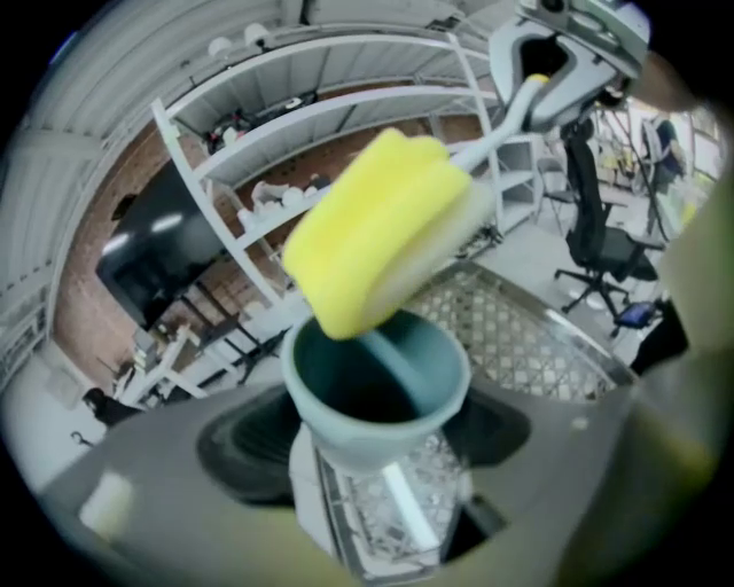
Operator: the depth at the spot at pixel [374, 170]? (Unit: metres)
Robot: 0.047 m
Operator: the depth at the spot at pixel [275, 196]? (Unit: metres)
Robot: 0.888 m
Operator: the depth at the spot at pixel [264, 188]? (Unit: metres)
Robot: 0.815 m
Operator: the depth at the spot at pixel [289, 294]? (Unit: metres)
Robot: 0.987 m
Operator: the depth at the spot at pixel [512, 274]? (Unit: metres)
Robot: 1.207 m
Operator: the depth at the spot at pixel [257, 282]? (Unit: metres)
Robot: 0.843 m
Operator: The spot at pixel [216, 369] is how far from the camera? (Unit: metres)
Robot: 1.554 m
